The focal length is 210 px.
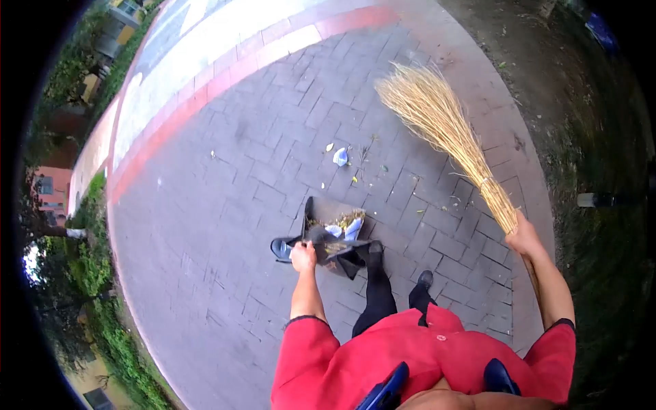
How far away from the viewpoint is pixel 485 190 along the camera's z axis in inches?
19.53

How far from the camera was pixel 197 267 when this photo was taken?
5.213 feet

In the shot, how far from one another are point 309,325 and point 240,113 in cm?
169.2

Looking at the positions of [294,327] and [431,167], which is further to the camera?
[431,167]

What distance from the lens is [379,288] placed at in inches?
32.02

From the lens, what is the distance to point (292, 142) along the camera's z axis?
136.6cm

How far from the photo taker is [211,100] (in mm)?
1550

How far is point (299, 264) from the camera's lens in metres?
0.60

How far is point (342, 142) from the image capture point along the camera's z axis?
128.7 centimetres

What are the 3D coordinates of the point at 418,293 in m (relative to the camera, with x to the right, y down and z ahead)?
(0.460, 0.492, 1.104)

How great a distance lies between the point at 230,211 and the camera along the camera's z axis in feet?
4.93

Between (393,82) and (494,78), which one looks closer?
(393,82)

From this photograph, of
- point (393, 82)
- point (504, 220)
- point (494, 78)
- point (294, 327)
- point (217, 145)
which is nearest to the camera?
point (294, 327)

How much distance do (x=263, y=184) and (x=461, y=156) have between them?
4.023 feet

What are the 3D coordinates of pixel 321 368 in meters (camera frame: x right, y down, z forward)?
(-0.023, 0.207, 0.215)

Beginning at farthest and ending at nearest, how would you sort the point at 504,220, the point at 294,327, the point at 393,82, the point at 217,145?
the point at 217,145
the point at 393,82
the point at 504,220
the point at 294,327

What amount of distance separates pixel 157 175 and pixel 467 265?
123.04 inches

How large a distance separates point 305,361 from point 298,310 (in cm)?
19.0

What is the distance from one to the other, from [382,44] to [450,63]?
545mm

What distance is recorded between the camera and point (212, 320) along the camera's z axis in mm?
1549

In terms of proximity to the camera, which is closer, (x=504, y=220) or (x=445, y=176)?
(x=504, y=220)

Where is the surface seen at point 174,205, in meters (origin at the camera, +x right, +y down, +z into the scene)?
(-1.697, -0.035, 1.677)

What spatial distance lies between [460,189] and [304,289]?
1.12 m
